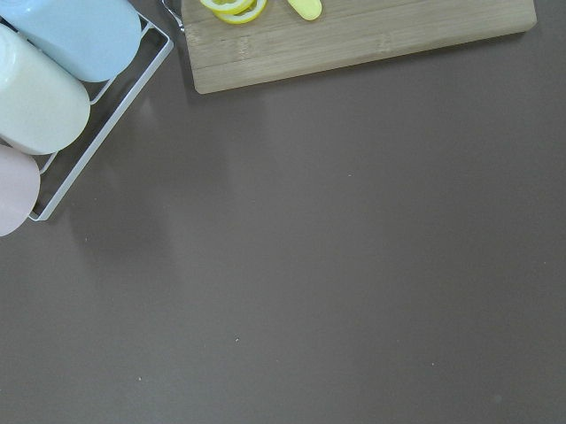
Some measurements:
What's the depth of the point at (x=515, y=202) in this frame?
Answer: around 40.3 cm
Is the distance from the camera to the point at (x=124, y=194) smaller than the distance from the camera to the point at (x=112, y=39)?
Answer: no
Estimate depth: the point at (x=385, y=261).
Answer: around 41.0 cm
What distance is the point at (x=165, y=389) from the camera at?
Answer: around 42.2 cm
